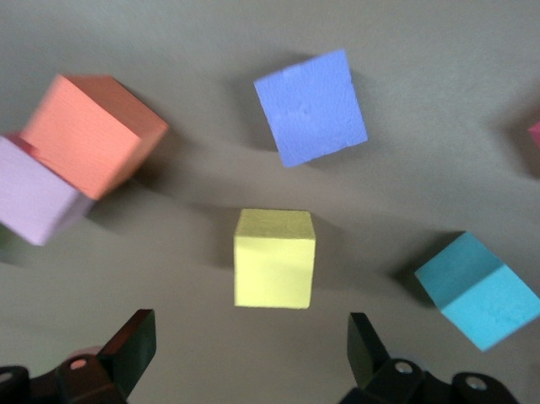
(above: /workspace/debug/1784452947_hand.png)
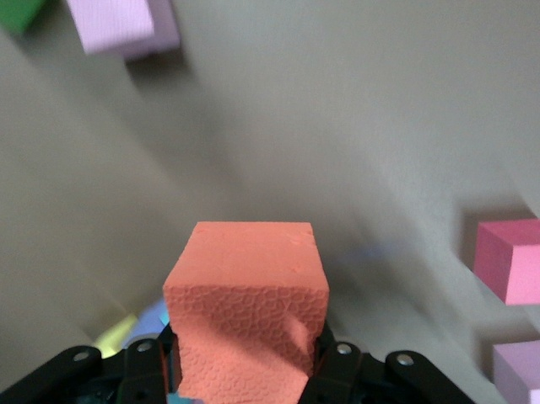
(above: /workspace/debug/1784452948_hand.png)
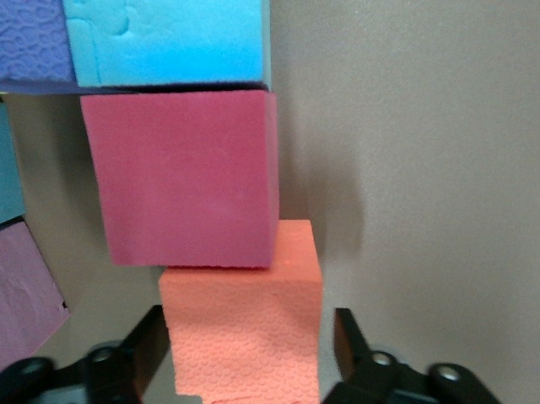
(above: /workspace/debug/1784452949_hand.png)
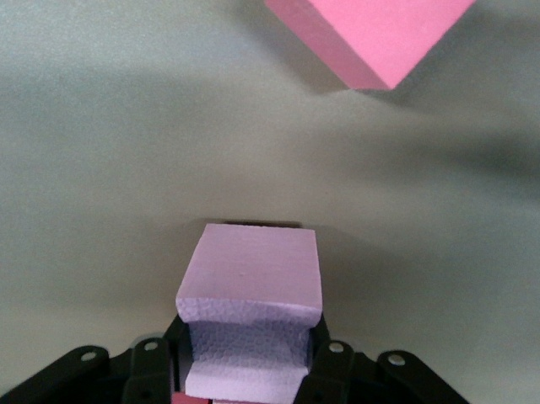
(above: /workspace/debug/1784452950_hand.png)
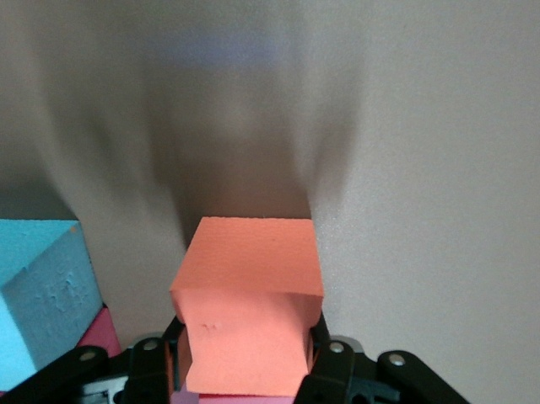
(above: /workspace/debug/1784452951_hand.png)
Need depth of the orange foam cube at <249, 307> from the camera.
12.6 centimetres.
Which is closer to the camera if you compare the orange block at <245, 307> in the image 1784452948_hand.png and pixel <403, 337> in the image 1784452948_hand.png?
The orange block at <245, 307> in the image 1784452948_hand.png.
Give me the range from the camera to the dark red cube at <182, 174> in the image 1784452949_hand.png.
10.4 centimetres.
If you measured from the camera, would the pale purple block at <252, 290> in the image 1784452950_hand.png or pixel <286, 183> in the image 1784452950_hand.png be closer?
The pale purple block at <252, 290> in the image 1784452950_hand.png.
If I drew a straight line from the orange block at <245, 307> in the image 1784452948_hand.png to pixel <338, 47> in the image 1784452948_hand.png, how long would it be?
26.5 centimetres.
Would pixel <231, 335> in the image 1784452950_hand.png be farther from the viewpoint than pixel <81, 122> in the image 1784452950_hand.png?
Nope.
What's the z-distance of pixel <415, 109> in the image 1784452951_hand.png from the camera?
14.9 centimetres.
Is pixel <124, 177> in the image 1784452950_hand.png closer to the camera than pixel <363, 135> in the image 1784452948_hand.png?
Yep.
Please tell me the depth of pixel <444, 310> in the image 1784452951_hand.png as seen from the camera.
20.1 centimetres.
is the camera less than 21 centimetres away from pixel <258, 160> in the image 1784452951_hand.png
Yep.
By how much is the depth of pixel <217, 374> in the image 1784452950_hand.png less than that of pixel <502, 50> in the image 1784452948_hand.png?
14.8 centimetres.
